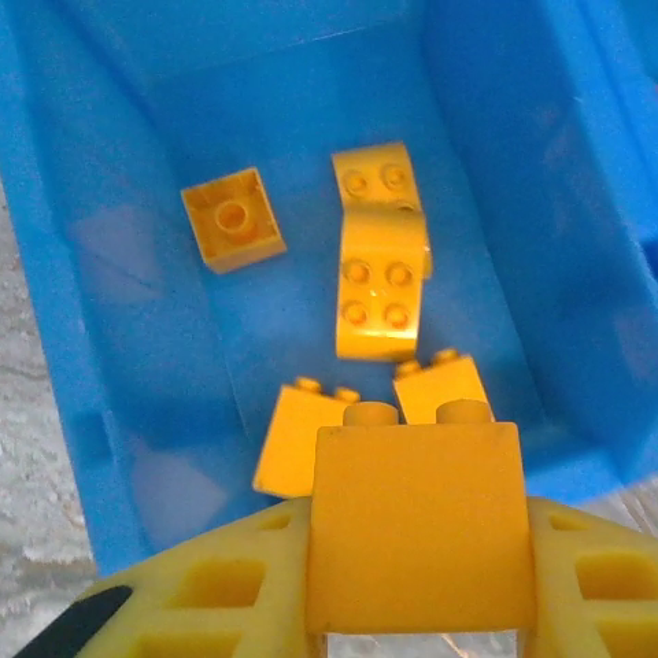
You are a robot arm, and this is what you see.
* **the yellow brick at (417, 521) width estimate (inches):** 1.2
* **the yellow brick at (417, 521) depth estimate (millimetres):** 73
